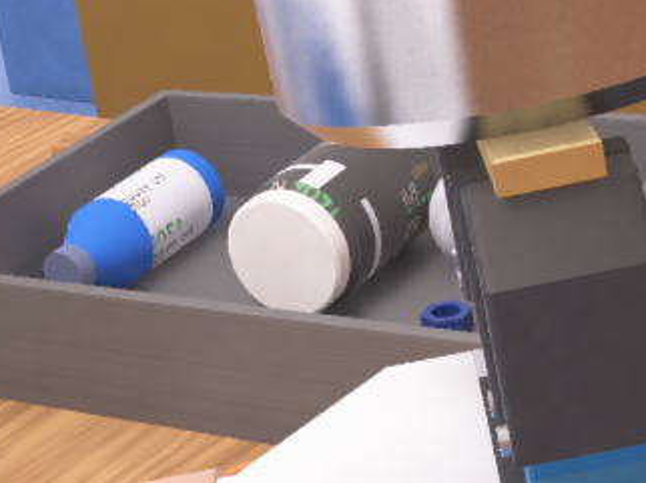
Distance from camera to the nut seen at 448,315: does it exceed 40 cm?
Answer:
Yes
which is deeper the spot at 644,167 or the spot at 438,333
Answer:
Given the spot at 644,167 and the spot at 438,333, the farther one from the lens is the spot at 644,167.
Need depth of the spot at 380,219 from the camera.
Answer:
The spot at 380,219 sits 105 cm from the camera.
At what distance from the camera does the spot at 221,237 appear?
Answer:
The spot at 221,237 appears at a camera distance of 119 cm.
Roughly how far is the spot at 380,219 from the nut seen at 448,315 in the actual scene?
Answer:
The nut seen at 448,315 lies at a distance from the spot at 380,219 of about 7 cm.
